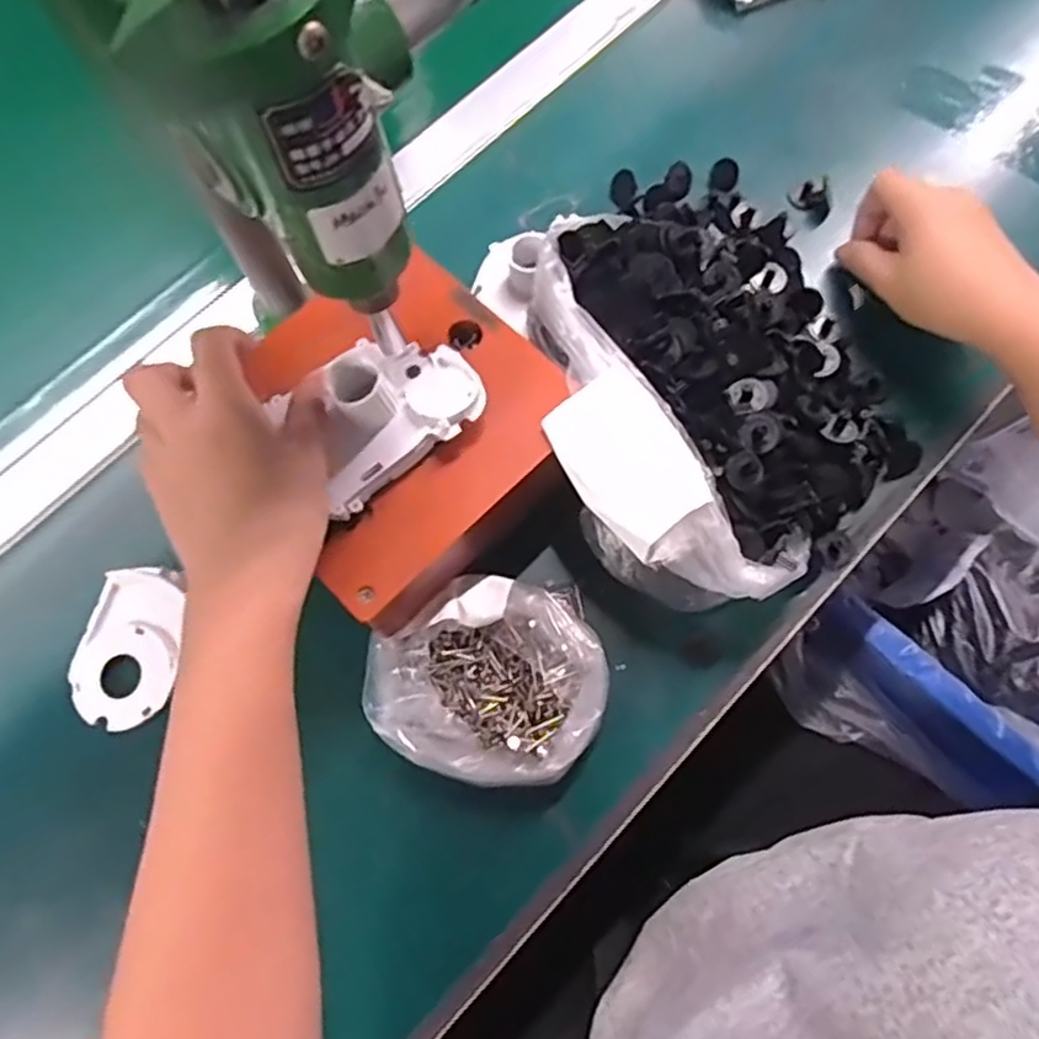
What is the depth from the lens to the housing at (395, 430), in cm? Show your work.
Edge pixels: (358, 341), (357, 514)
Physical size across the line of sight ≈ 7.9 cm
Size in the image = √((358 − 357)² + (514 − 341)²) = 173 px
Focal length ≈ 750 px
Depth = focal length × physical size / size in the image = 750 × 7.9 / 173 = 34.2 cm
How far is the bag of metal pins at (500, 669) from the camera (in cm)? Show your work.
Edge pixels: (362, 685), (610, 685)
Physical size across the line of sight ≈ 12.4 cm
Size in the image = 610 − 362 = 248 px
Depth = focal length × physical size / size in the image = 750 × 12.4 / 248 = 37.5 cm
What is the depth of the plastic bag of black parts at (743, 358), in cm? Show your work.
Edge pixels: (614, 177), (832, 565)
Physical size across the line of sight ≈ 23.7 cm
Size in the image = √((832 − 614)² + (565 − 177)²) = 445 px
Depth = focal length × physical size / size in the image = 750 × 23.7 / 445 = 39.9 cm
